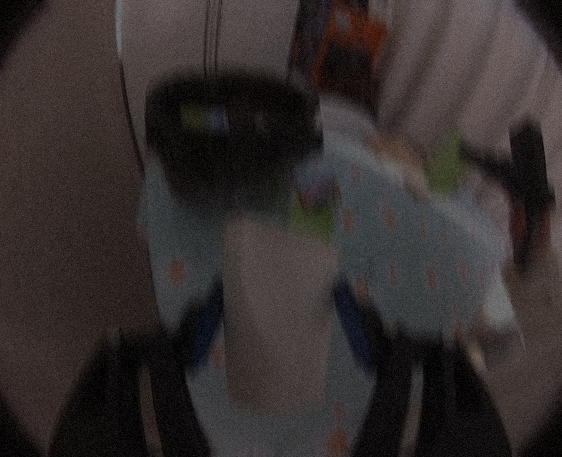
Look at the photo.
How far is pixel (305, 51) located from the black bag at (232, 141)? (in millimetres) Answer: 1234mm.
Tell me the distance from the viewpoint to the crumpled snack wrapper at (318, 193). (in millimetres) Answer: 383mm.
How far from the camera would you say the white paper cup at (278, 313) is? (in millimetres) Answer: 91mm.
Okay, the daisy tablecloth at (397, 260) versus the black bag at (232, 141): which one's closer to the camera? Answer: The black bag.
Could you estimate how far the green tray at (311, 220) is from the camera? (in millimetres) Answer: 349mm.
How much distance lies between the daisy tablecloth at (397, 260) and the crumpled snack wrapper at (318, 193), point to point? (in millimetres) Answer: 193mm.
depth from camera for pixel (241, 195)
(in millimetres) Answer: 268mm.
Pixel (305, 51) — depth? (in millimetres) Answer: 958mm.
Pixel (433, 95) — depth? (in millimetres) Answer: 762mm.
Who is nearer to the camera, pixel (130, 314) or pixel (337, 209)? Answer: Pixel (337, 209).
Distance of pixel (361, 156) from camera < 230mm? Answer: No.
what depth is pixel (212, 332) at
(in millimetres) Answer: 87mm.
